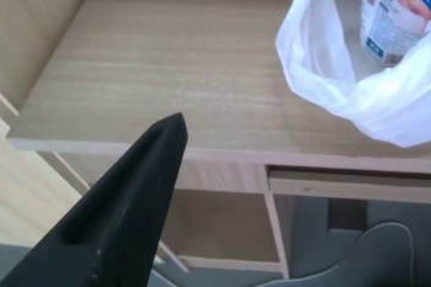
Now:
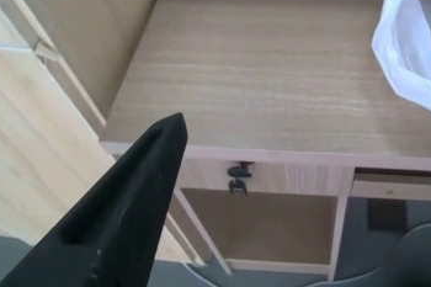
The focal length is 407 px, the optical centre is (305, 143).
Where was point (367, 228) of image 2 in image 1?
[326, 227]
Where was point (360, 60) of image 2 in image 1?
[275, 58]
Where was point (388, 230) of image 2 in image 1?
[348, 229]
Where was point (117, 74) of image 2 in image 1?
[37, 72]
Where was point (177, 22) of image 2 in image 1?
[101, 21]
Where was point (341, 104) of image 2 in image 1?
[249, 101]
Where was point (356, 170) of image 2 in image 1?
[268, 167]
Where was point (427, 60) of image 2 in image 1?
[337, 58]
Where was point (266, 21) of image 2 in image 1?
[189, 20]
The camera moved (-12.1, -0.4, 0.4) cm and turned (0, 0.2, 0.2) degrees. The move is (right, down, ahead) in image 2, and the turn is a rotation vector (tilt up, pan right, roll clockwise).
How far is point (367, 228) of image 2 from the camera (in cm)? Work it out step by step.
Match in image 1: (326, 227)
Lens distortion: small
With the camera's turn undone = (326, 227) rotated by (0, -0.2, -0.2) degrees = (325, 227)
Parallax in x = 325 - 367 = -42 px
Pixels from centre = 325 - 305 = 20 px
Depth = (focal length × move right - pixels from centre × move ahead) / parallax = (407 × (-12.1) - 20 × 0.4) / (-42) = (-4924.7 - 8) / (-42) = -4932.7 / (-42) = 117.4 cm
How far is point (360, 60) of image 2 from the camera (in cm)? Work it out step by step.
Match in image 1: (275, 58)
Lens distortion: small
With the camera's turn undone = (275, 58) rotated by (0, -0.2, -0.2) degrees = (273, 58)
Parallax in x = 273 - 360 = -87 px
Pixels from centre = 273 - 305 = -32 px
Depth = (focal length × move right - pixels from centre × move ahead) / parallax = (407 × (-12.1) - (-32) × 0.4) / (-87) = (-4924.7 - (-12.8)) / (-87) = -4911.9 / (-87) = 56.5 cm
